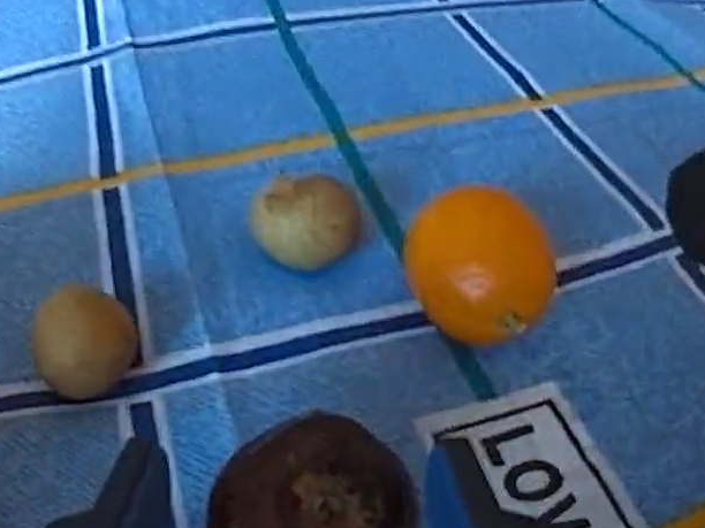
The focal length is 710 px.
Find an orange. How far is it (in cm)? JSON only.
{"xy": [479, 253], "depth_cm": 15.4}
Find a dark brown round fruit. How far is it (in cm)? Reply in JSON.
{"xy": [313, 512], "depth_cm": 11.6}
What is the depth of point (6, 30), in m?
0.275
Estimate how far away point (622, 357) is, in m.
0.163
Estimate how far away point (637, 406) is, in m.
0.152
